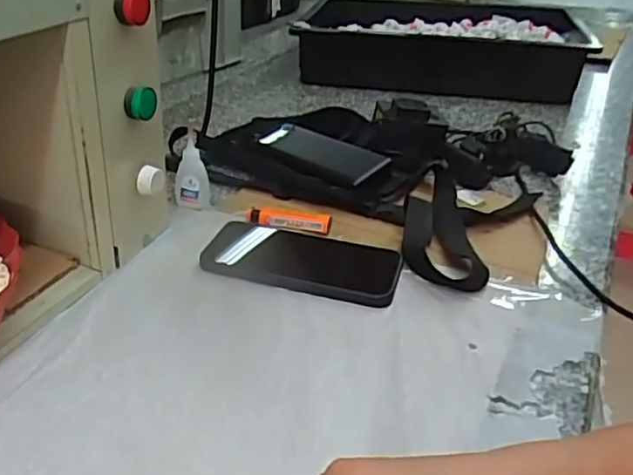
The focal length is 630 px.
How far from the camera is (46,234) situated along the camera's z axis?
0.532m

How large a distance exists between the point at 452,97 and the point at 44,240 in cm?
69.5

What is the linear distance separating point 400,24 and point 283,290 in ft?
2.767

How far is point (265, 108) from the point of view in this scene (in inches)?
37.55

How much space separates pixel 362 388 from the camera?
0.432m

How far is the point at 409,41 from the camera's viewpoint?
3.167 ft

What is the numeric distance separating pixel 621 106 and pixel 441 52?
0.281m

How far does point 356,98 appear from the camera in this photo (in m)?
1.013

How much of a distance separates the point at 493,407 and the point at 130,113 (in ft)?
1.149

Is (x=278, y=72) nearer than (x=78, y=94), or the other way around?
(x=78, y=94)

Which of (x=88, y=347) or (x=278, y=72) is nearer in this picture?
(x=88, y=347)

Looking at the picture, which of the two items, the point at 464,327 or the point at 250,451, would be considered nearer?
the point at 250,451

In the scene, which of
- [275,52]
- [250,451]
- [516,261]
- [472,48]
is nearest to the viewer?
[250,451]

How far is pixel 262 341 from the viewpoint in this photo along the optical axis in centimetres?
46.7

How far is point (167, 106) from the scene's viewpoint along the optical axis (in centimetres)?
95.7

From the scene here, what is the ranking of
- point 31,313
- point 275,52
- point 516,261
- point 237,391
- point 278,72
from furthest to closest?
1. point 275,52
2. point 278,72
3. point 516,261
4. point 31,313
5. point 237,391

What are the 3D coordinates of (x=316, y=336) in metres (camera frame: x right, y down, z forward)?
(-0.001, 0.074, 0.476)

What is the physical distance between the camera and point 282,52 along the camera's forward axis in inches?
49.61

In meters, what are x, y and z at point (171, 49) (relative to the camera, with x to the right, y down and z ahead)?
(-0.240, -0.311, 1.017)

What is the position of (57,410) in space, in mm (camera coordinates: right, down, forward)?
(-169, 113, 399)

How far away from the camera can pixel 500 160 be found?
75.9 cm

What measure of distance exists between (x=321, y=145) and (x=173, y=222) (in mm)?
203

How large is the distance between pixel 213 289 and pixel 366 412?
173 mm
